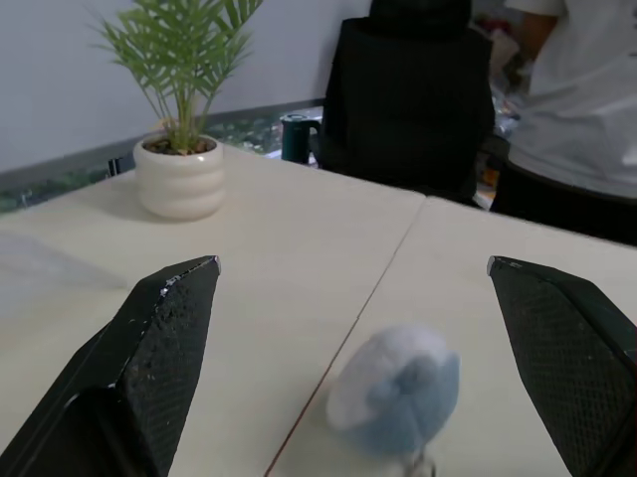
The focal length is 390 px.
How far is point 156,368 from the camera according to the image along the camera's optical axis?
66mm

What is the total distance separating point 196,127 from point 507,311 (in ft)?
1.326

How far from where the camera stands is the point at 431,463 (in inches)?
8.20

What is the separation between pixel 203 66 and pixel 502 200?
73.7 cm

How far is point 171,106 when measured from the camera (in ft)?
1.313

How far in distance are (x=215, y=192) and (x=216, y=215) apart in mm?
28

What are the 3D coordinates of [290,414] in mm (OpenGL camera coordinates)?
(-17, -106, -238)

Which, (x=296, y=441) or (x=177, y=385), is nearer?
(x=177, y=385)

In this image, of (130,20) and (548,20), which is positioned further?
(548,20)

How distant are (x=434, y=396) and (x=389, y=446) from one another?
37mm

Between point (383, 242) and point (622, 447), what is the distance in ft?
1.258

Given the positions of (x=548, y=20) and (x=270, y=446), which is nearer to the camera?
(x=270, y=446)

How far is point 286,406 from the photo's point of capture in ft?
0.797

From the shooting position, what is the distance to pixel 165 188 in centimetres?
40.5

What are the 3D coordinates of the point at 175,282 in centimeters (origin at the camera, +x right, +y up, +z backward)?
(-2.7, -0.8, -7.5)

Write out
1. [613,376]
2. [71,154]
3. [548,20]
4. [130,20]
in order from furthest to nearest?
1. [548,20]
2. [71,154]
3. [130,20]
4. [613,376]

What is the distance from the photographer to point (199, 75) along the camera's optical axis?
15.02 inches

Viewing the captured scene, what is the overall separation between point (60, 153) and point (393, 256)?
1.715 ft

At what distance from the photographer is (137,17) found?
32.2 centimetres

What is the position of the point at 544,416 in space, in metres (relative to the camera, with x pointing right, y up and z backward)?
(0.045, -0.035, -0.077)

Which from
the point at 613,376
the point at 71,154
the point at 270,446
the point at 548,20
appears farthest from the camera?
the point at 548,20

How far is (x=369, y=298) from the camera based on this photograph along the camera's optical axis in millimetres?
348

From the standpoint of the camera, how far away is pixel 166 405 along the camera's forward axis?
0.225 feet
